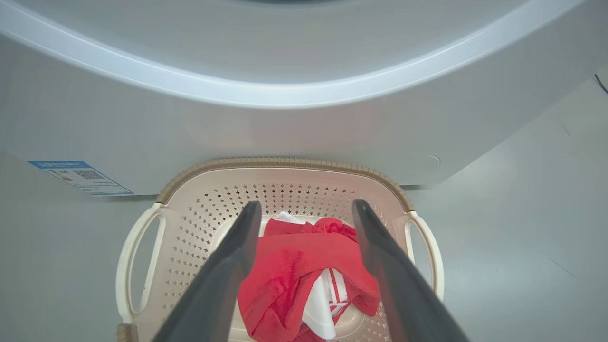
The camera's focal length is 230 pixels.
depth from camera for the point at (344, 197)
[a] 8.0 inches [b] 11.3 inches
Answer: [b]
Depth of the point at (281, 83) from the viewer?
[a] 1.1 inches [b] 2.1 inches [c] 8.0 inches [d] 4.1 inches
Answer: [c]
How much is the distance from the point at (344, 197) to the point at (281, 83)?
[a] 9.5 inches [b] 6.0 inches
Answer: [b]
